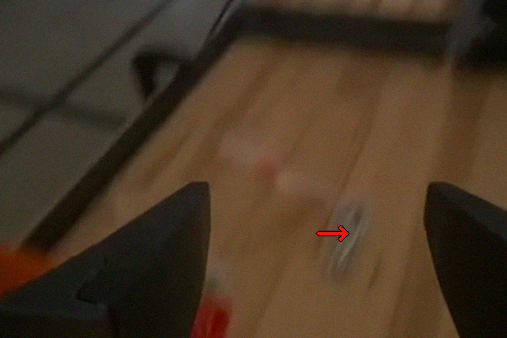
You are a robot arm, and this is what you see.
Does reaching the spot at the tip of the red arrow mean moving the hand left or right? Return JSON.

{"answer": "right"}

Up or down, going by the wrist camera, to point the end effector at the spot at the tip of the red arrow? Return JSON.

{"answer": "down"}

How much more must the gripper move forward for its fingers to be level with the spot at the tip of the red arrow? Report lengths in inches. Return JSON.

{"answer_in": 11.6}

